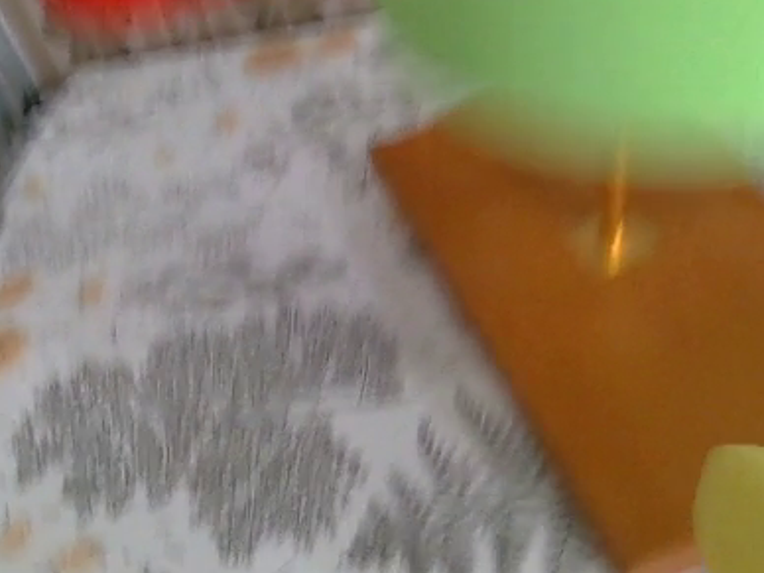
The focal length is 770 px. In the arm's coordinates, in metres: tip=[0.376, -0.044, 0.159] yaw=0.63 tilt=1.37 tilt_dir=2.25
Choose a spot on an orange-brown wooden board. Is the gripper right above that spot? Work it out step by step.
Orange-brown wooden board: at (739, 337)
Spot straight below the gripper: below the image
Error right in the image ≈ 0.106 m
Error up in the image ≈ 0.106 m
Image right, in the arm's axes = (cos(yaw), sin(yaw)) = (cos(0.63), sin(0.63)) = (0.808, 0.589)
Image up, in the arm's axes = (-sin(yaw), cos(yaw)) = (-0.589, 0.808)
Move = error right × image right + error up × image up = 0.106 × (0.808, 0.589) + 0.106 × (-0.589, 0.808) = (0.023, 0.148) m
New position = tip + move = (0.376, -0.044) + (0.023, 0.148) = (0.399, 0.104) m
Distance to move = √(0.023² + 0.148²) = 0.150 m
Lined up (within 0.02 m)? 0.150 ≥ 0.02, so no
